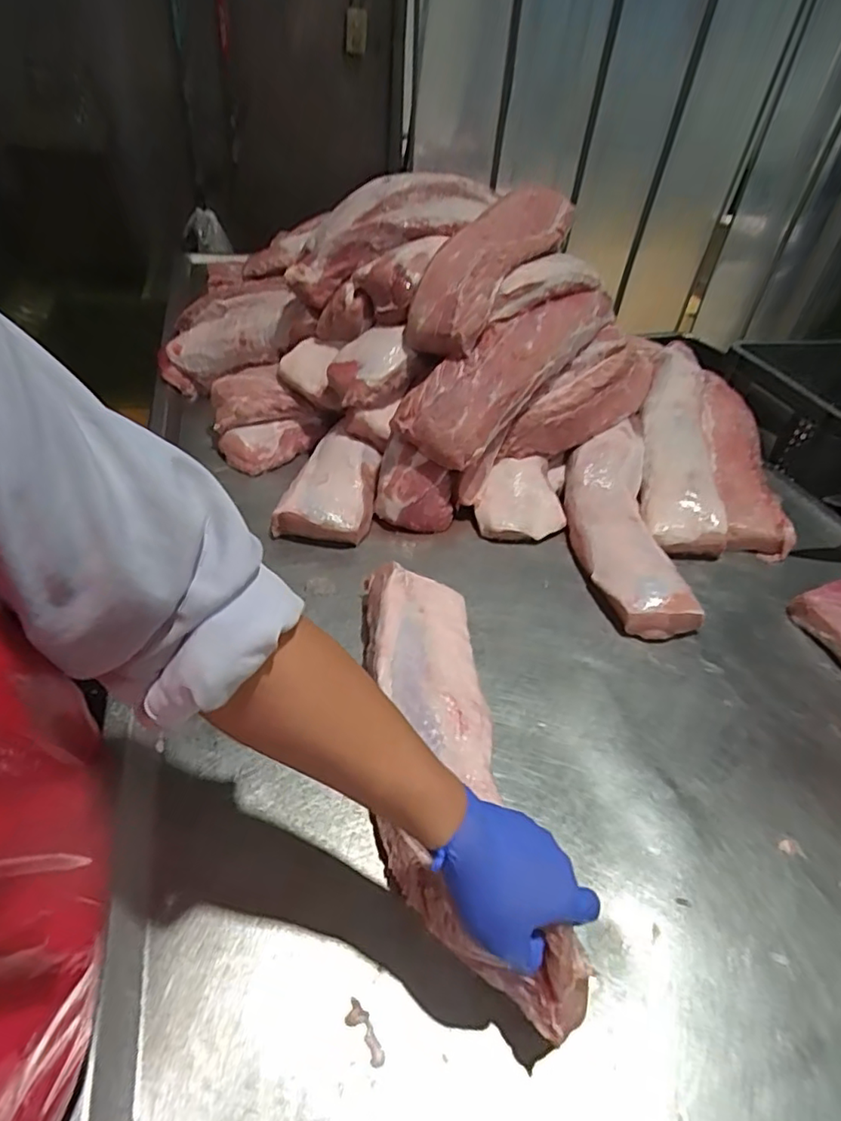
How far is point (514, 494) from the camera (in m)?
0.942
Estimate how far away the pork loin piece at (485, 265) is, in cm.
94.6
